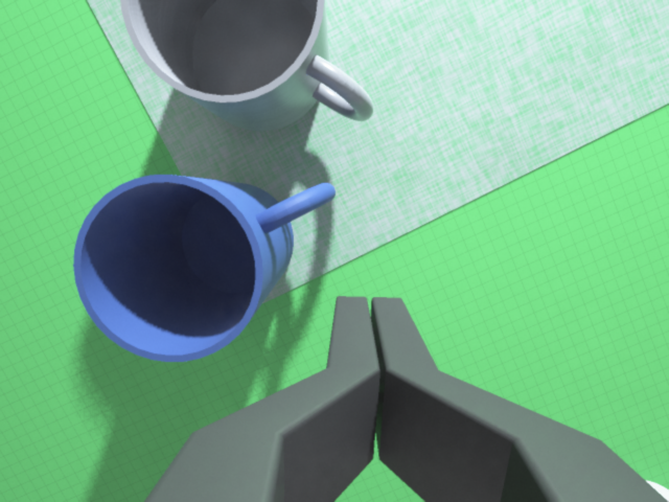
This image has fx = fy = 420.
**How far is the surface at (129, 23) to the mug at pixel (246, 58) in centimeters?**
About 9.0 cm

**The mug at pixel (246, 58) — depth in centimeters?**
About 26.5 cm

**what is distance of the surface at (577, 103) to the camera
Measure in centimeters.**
About 27.0 cm

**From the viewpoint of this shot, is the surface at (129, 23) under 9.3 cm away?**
No

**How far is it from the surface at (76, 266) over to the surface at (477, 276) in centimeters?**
About 23.4 cm

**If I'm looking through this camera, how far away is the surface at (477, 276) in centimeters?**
About 28.7 cm

